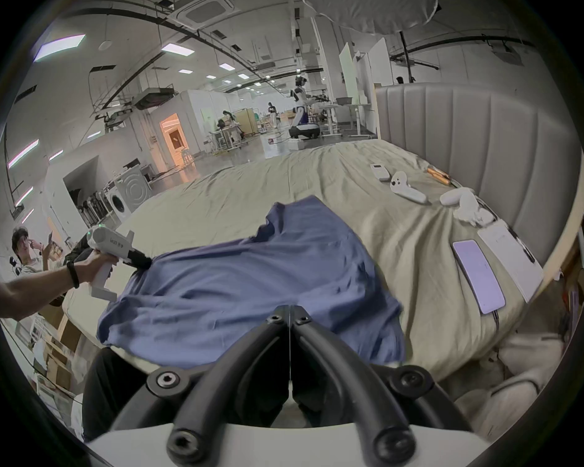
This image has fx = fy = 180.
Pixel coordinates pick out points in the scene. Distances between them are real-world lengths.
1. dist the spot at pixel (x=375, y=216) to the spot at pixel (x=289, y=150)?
About 129.6 in.
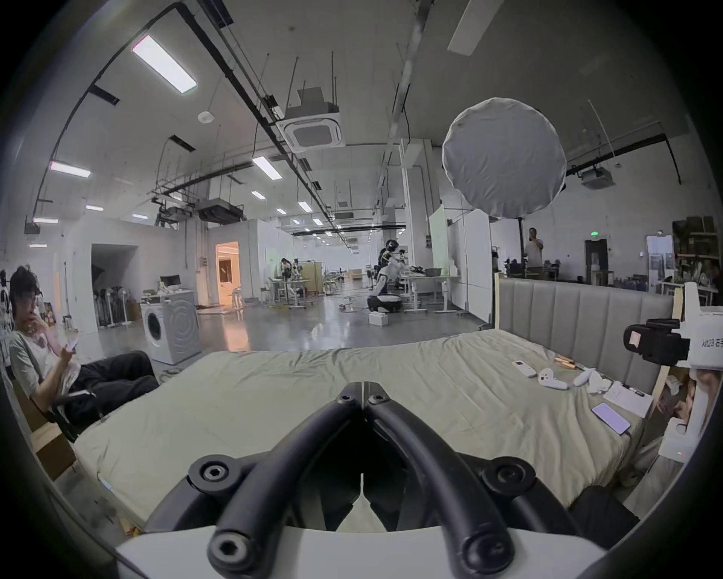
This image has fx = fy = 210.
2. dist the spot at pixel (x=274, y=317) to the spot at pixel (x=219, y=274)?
About 150.4 in.
